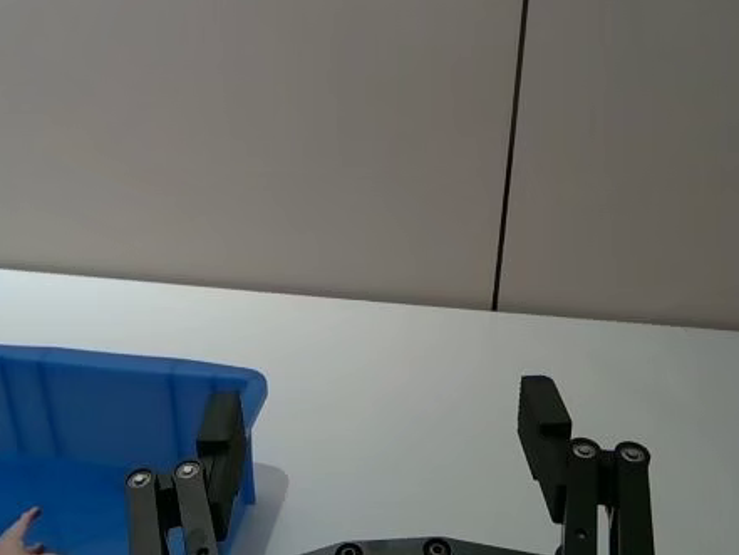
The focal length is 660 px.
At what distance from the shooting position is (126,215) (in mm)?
577

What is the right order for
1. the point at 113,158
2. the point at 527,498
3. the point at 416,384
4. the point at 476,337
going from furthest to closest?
the point at 113,158, the point at 476,337, the point at 416,384, the point at 527,498

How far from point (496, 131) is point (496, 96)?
0.088 feet

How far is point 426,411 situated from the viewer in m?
0.441

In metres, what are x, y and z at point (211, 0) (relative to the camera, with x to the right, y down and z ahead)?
(-0.119, -0.209, 0.484)

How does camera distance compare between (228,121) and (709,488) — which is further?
(228,121)

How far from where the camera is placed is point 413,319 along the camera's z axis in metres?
0.544

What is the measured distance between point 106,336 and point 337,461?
22.7cm

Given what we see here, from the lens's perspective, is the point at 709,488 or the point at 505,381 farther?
the point at 505,381

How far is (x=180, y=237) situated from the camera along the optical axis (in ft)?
1.901

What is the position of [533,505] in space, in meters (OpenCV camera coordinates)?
(0.090, 0.125, 0.371)

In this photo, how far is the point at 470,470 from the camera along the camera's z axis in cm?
39.5

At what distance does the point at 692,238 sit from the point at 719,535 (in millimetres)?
237

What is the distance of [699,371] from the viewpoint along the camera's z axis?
18.98 inches

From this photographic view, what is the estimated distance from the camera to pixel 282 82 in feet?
1.657

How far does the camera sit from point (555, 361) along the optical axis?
492 millimetres

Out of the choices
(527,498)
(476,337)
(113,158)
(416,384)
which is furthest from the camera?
(113,158)

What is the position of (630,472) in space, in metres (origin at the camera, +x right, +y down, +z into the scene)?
(0.058, 0.043, 0.150)

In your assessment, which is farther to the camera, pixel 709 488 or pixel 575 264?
pixel 575 264

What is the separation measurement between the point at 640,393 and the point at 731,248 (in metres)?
0.146

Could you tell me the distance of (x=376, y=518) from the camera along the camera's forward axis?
360 mm

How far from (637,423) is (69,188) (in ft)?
1.608

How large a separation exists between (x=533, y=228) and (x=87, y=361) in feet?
1.120
